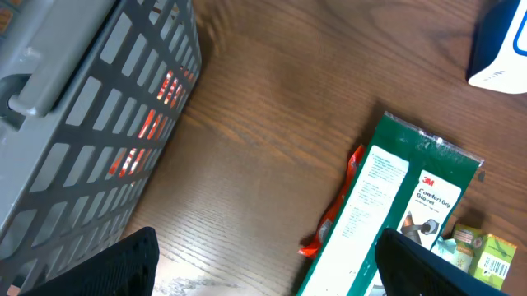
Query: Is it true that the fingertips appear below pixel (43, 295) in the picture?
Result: No.
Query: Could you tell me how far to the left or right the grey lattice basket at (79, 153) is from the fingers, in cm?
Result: I'd say 10.4cm left.
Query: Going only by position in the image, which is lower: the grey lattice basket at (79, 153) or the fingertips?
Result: In the image, the fingertips appear lower than the grey lattice basket at (79, 153).
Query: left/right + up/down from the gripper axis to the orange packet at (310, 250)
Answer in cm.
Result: Shift 6.0cm right and 21.0cm down.
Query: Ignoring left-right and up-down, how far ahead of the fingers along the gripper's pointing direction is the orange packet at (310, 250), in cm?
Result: 19.2cm from the fingertips.
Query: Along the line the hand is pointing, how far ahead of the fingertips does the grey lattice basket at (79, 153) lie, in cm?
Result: Roughly 6.2cm ahead of the tips.
